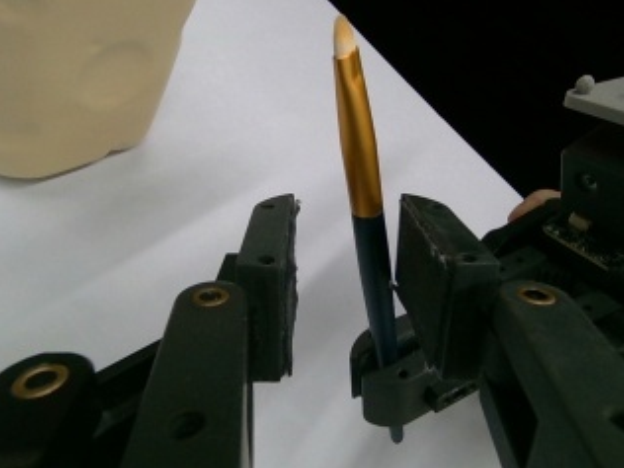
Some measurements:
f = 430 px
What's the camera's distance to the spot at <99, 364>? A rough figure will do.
7 in
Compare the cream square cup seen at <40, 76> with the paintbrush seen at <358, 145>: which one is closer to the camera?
The paintbrush
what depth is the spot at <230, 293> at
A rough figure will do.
3 in
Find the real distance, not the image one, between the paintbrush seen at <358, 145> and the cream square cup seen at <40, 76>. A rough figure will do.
5 in
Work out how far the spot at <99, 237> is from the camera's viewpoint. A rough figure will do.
8 in
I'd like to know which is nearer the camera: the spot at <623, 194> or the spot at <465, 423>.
The spot at <623, 194>
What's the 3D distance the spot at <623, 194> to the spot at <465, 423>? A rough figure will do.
7 in
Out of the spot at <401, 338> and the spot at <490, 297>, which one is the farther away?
The spot at <401, 338>
